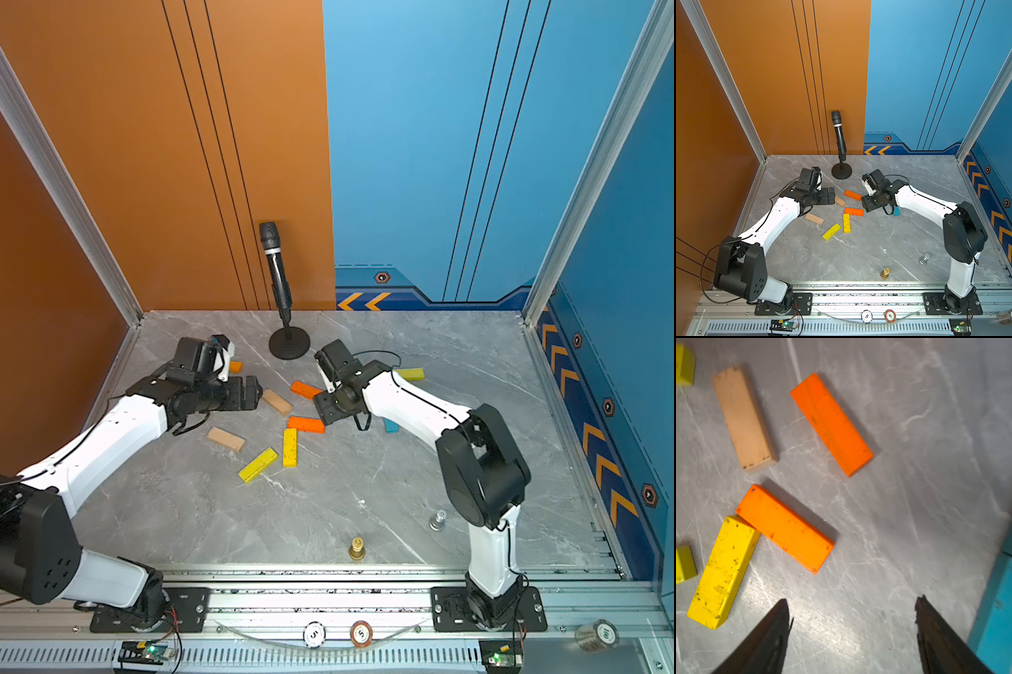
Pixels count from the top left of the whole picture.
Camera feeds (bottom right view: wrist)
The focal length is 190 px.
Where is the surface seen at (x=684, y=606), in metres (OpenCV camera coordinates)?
(-0.153, 0.090, 0.191)

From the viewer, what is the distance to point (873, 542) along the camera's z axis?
0.175 metres

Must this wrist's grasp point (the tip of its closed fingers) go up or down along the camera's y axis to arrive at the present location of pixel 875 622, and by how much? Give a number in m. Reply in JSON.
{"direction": "down", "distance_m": 0.051}

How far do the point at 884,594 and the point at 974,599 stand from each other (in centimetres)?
8.1

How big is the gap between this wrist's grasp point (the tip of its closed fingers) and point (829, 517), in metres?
0.095

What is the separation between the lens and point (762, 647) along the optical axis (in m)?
0.071

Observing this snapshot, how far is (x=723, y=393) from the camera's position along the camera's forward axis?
0.577 feet

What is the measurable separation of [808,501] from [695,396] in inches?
5.98

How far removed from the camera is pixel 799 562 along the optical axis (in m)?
0.168

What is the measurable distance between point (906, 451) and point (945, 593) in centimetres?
12.6

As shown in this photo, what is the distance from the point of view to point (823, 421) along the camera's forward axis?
167 millimetres

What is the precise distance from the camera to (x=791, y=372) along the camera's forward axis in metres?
0.185

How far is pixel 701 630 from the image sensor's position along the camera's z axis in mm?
190

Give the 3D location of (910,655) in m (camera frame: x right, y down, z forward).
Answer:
(0.061, 0.126, 0.171)

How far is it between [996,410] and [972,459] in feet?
0.159

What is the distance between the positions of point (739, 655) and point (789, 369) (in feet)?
0.688

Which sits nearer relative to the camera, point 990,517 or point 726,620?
point 990,517

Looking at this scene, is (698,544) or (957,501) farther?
(698,544)

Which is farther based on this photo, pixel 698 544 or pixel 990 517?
pixel 698 544

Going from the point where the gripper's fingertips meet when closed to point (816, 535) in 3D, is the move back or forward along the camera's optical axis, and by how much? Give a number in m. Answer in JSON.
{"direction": "forward", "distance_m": 0.070}

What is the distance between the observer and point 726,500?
0.189 meters

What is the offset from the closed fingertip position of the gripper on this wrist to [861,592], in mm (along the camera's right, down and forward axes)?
(12, 26, 80)

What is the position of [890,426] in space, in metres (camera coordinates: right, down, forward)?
(0.045, -0.070, 0.175)

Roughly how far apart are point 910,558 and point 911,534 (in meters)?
0.021

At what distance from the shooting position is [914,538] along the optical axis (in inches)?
6.76
